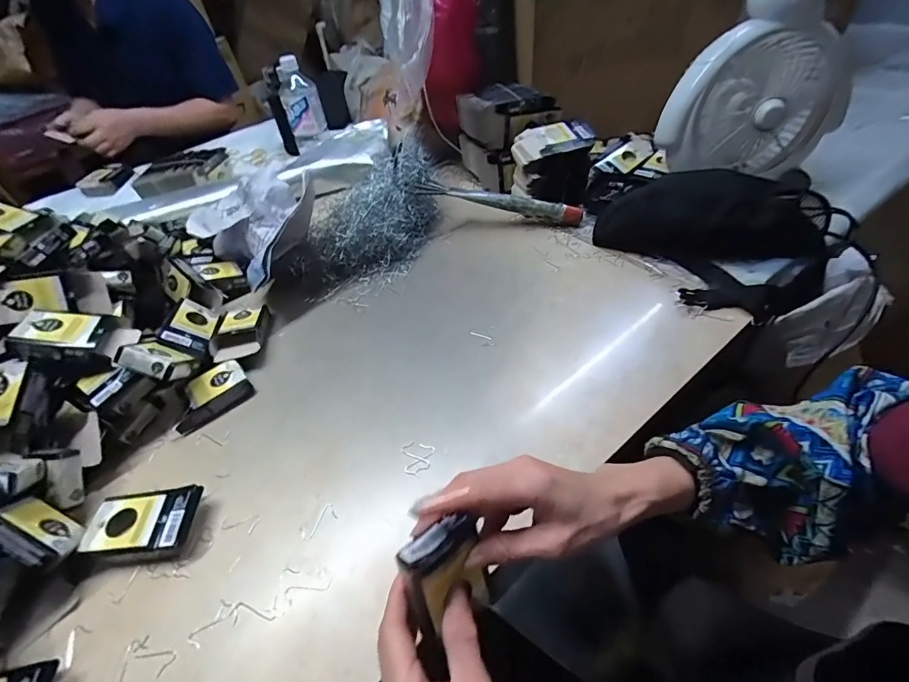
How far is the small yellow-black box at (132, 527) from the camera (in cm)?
39.2
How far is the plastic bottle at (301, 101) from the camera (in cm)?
86.1
